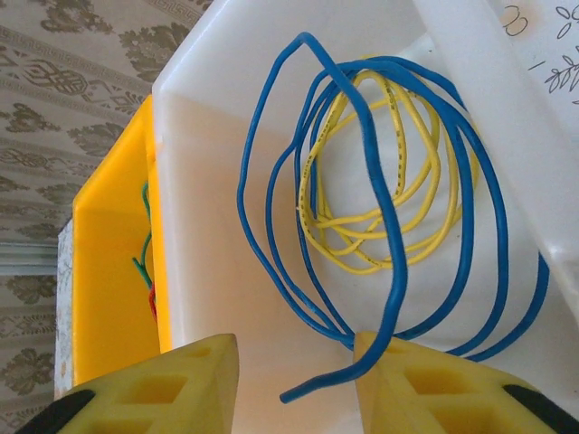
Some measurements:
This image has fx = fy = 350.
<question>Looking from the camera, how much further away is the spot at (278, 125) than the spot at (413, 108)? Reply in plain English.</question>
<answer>5.6 cm behind.</answer>
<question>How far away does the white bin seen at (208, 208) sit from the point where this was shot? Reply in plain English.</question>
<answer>That's 14.2 cm.</answer>
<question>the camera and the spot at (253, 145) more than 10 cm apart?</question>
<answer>Yes</answer>
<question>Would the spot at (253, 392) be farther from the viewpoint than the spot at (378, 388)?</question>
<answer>Yes</answer>
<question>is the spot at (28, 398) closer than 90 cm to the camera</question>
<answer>Yes</answer>
